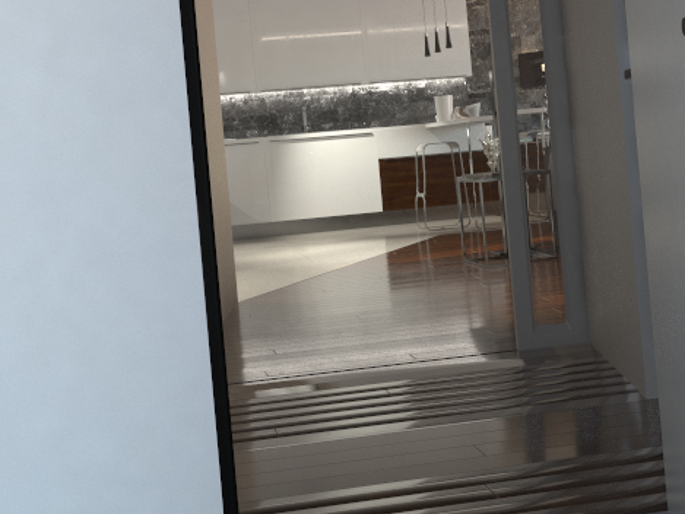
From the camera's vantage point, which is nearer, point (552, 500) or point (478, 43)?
point (552, 500)

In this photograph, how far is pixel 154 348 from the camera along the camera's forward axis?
2501 mm

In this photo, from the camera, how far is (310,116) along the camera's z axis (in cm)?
1350

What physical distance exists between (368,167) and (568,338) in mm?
8137

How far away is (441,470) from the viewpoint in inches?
128

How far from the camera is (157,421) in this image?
251 cm

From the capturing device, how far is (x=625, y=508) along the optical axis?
278 cm

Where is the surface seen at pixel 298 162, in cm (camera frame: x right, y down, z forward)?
(-44, -94, 1284)

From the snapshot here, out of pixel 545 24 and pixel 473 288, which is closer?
pixel 545 24

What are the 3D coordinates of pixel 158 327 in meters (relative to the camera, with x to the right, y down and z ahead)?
(-0.35, 0.13, 2.50)

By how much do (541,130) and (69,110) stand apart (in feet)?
8.99

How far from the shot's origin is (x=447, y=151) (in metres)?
13.1

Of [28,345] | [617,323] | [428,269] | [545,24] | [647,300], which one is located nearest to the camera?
[28,345]

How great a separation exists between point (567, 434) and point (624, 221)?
30.0 inches

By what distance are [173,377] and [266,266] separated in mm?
7032

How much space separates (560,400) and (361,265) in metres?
5.11

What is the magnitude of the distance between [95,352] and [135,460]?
221 millimetres

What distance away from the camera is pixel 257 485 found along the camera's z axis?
3.28 metres

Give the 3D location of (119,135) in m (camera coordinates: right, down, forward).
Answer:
(-0.43, -0.23, 2.46)

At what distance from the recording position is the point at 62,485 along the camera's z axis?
98.2 inches

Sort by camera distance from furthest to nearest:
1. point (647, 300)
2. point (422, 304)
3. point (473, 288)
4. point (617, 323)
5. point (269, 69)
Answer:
point (269, 69) > point (473, 288) > point (422, 304) > point (617, 323) > point (647, 300)

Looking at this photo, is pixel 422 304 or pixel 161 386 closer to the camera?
pixel 161 386

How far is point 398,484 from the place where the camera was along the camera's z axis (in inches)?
125
